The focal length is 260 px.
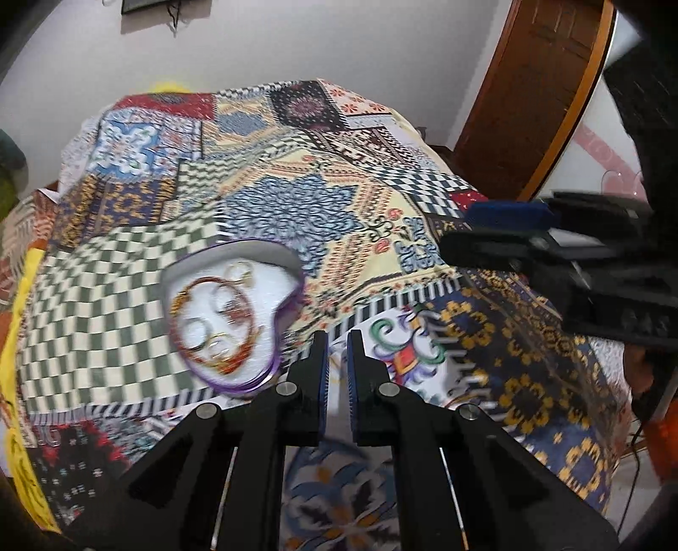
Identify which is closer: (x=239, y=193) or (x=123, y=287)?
(x=123, y=287)

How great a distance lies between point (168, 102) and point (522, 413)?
734mm

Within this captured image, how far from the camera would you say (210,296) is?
156 mm

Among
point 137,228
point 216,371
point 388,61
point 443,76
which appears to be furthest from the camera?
point 443,76

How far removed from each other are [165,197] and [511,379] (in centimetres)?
40.4

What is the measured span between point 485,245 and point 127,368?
22.9cm

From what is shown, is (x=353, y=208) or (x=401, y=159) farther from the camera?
(x=401, y=159)

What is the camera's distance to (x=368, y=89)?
1.270m

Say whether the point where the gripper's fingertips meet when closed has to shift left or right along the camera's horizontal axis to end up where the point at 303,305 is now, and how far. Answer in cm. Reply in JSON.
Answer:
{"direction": "left", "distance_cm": 2.5}

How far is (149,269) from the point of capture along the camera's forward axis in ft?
0.574

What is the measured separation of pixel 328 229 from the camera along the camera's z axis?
221mm

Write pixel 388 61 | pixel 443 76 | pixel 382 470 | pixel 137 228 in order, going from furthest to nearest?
pixel 443 76 → pixel 388 61 → pixel 137 228 → pixel 382 470

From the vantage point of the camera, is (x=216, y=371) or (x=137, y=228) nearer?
(x=216, y=371)

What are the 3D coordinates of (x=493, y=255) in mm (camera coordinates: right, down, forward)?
(62, -7, 92)

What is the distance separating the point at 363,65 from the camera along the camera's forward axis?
1122 mm

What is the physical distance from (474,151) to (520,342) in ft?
6.698

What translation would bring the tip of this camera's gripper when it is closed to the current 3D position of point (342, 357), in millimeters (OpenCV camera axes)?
(2, 12, 10)

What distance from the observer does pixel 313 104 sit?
536 mm

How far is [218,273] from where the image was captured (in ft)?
0.544

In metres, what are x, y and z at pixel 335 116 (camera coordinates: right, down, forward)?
(-0.010, -0.355, 0.518)

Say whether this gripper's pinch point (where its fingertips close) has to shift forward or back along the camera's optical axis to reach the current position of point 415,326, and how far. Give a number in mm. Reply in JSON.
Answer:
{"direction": "forward", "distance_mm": 20}

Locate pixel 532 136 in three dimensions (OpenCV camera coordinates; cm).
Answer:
(125.7, -89.0, 117.3)

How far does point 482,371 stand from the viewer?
0.136m

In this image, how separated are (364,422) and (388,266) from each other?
0.411ft

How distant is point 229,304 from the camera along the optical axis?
0.155 m

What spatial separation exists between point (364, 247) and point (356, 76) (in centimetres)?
146.1

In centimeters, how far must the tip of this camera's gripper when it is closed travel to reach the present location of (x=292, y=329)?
5.2
